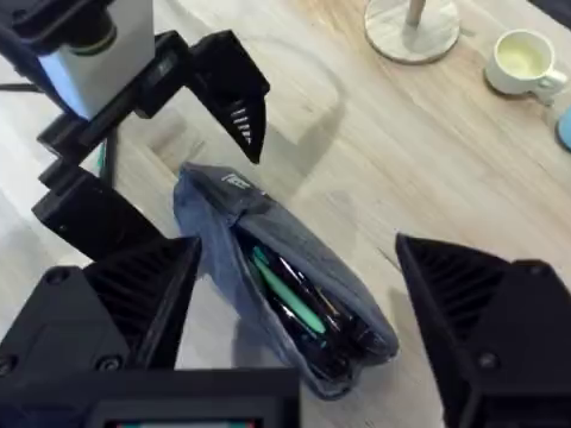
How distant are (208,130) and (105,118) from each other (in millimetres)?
202

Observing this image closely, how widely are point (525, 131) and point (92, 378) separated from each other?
17.47 inches

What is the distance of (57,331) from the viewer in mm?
120

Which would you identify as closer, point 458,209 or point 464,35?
point 458,209

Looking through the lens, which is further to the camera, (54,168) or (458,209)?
(458,209)

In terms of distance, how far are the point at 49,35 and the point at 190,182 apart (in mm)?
189

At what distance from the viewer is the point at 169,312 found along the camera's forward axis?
0.140 metres

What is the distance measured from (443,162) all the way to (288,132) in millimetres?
155

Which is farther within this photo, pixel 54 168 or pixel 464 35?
pixel 464 35

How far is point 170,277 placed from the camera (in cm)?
15.3

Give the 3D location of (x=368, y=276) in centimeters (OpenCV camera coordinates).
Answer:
(7.5, 5.7, 39.6)

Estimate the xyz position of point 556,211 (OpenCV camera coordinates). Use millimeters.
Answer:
(252, -3, 401)

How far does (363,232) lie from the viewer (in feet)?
1.338

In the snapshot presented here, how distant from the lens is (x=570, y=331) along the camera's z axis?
0.114 m

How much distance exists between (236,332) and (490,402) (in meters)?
0.310

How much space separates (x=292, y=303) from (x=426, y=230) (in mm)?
147

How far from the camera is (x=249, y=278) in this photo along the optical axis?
0.327 m

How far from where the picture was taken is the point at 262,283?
13.23 inches

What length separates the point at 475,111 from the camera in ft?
1.422

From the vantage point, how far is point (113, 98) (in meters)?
0.250

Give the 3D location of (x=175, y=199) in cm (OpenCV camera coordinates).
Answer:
(-10.0, -1.4, 39.8)

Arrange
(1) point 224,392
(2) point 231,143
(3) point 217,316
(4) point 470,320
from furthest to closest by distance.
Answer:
(2) point 231,143 > (3) point 217,316 > (4) point 470,320 > (1) point 224,392

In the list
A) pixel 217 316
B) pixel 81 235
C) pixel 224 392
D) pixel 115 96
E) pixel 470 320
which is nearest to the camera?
pixel 224 392
